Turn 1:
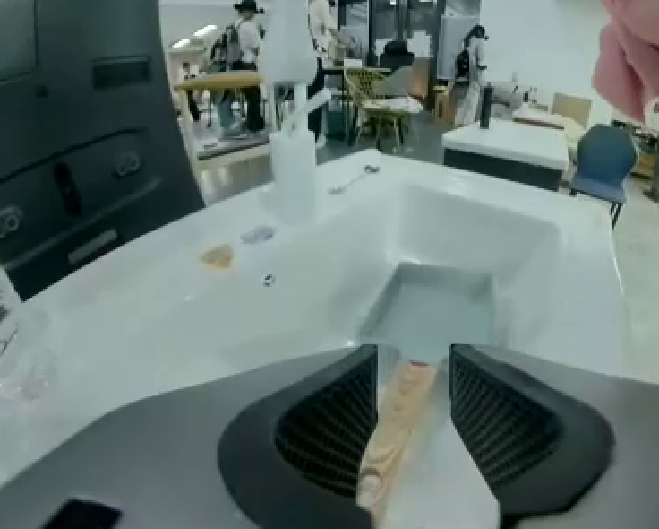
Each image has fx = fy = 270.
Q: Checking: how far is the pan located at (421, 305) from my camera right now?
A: approx. 416 mm
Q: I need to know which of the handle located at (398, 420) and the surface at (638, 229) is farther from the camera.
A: the surface at (638, 229)
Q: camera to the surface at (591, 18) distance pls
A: approx. 1555 mm
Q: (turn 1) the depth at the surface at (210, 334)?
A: approx. 292 mm
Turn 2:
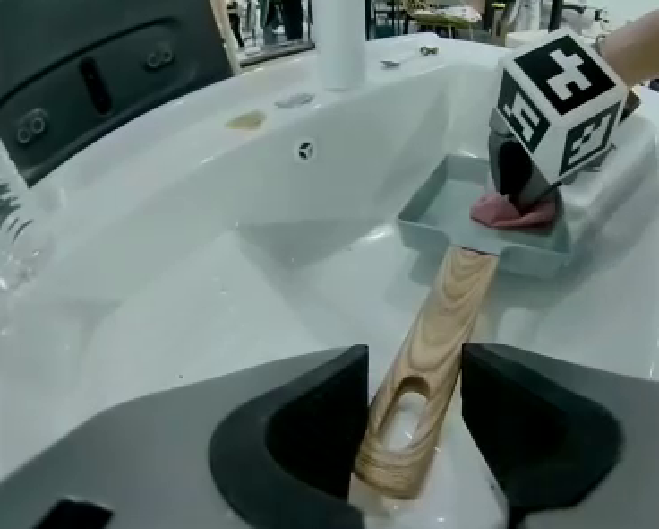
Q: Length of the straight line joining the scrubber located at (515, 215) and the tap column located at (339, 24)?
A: approx. 287 mm
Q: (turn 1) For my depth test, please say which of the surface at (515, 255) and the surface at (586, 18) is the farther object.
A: the surface at (586, 18)
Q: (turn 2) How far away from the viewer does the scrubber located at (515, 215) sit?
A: approx. 251 mm
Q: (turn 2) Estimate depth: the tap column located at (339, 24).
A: approx. 211 mm
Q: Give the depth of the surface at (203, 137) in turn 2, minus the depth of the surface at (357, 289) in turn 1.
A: -207 mm
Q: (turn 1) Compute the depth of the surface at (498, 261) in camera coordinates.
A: approx. 380 mm
